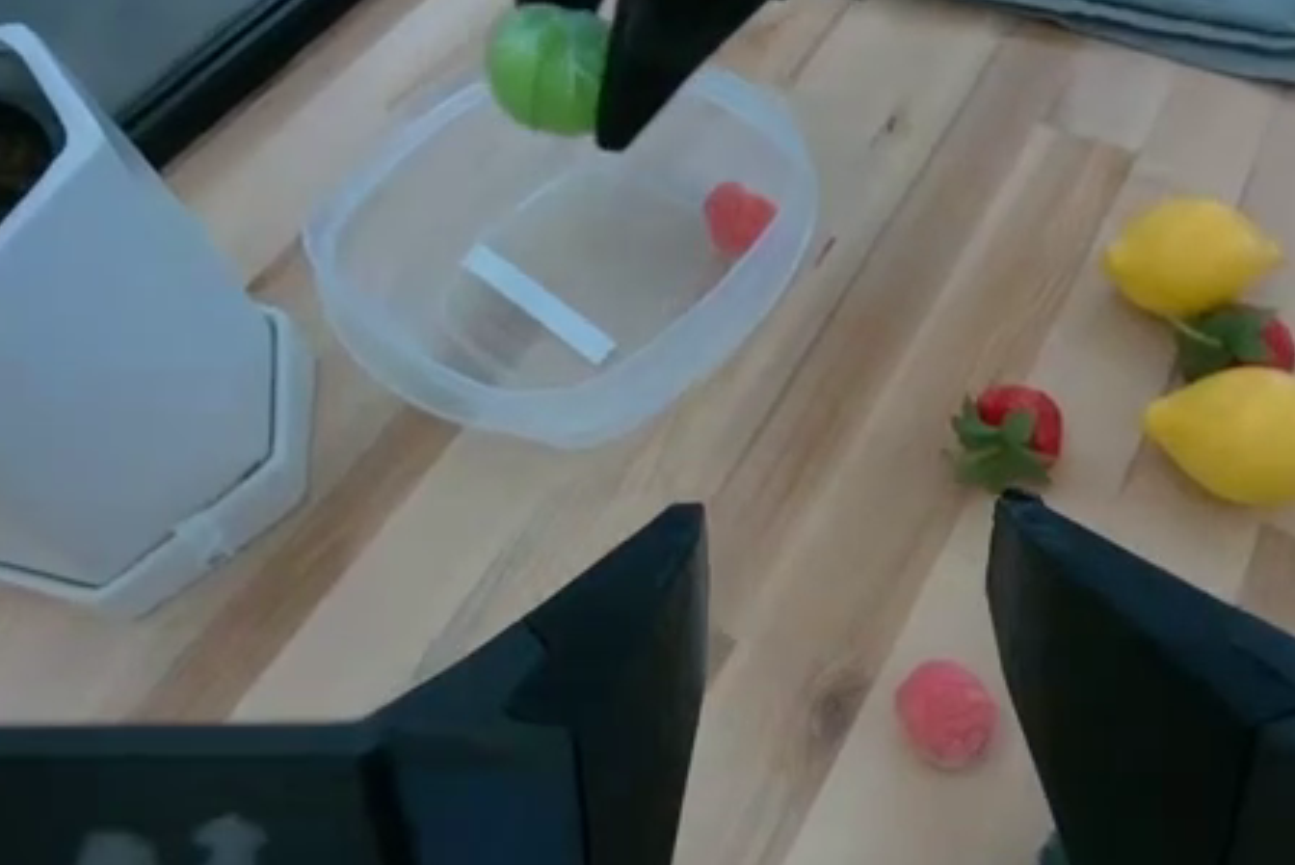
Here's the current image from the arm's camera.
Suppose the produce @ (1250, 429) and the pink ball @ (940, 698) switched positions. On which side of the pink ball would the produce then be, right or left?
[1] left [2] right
[1]
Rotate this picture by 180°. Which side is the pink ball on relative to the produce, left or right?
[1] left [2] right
[2]
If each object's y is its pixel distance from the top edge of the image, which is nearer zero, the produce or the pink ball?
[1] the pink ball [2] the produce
[2]
